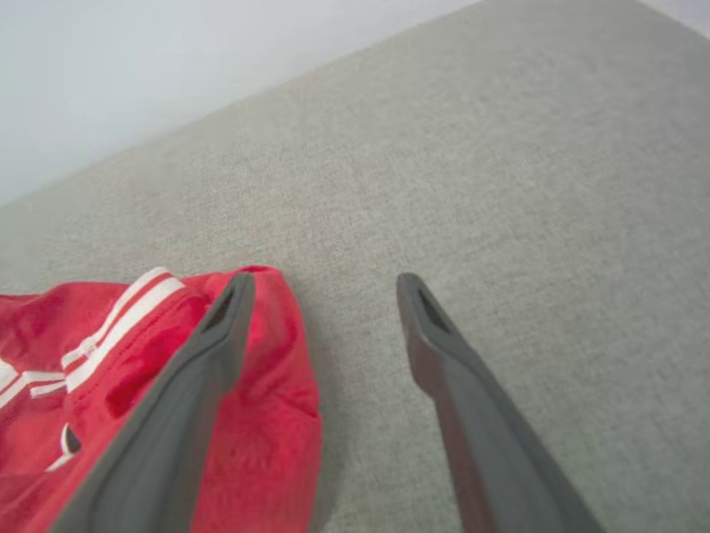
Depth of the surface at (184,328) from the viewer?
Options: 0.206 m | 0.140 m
0.140 m

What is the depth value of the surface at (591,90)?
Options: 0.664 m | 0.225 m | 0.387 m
0.225 m

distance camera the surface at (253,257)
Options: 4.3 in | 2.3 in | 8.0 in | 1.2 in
8.0 in

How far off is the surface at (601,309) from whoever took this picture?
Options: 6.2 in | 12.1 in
6.2 in

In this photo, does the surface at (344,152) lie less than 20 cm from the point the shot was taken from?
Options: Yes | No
No

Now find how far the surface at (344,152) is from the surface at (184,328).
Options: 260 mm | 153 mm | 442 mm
153 mm

